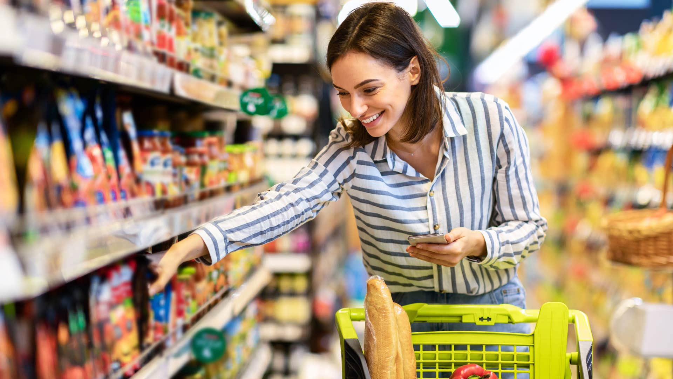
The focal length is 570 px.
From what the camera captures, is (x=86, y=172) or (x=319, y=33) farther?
(x=319, y=33)

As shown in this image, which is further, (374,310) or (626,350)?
(626,350)

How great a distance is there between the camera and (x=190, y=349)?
1.83m

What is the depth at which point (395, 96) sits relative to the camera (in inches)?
54.8

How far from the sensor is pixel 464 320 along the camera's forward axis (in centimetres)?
139

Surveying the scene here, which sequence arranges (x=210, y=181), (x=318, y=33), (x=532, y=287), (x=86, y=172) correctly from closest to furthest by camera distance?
(x=86, y=172) → (x=210, y=181) → (x=318, y=33) → (x=532, y=287)

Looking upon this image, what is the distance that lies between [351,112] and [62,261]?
71 centimetres

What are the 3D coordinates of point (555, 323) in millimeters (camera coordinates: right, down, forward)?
(512, 313, 1328)

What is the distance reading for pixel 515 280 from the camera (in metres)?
1.68

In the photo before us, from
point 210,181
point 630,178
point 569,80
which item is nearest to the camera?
point 210,181

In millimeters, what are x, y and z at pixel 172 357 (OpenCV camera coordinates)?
(-485, 497, 1677)

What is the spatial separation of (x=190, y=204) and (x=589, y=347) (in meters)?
1.28

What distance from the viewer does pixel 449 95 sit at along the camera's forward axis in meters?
1.60

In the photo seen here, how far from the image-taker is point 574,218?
5180 millimetres

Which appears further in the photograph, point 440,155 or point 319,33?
point 319,33

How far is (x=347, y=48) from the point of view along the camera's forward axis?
1.35 meters

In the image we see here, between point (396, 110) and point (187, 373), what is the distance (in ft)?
4.18

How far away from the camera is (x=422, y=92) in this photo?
148cm

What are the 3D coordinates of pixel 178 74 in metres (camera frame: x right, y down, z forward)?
(-0.48, -0.35, 1.74)

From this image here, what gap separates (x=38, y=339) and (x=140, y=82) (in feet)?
2.13

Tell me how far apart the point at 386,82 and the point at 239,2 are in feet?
4.19

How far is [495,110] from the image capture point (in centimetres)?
152

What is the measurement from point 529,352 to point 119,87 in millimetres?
1367
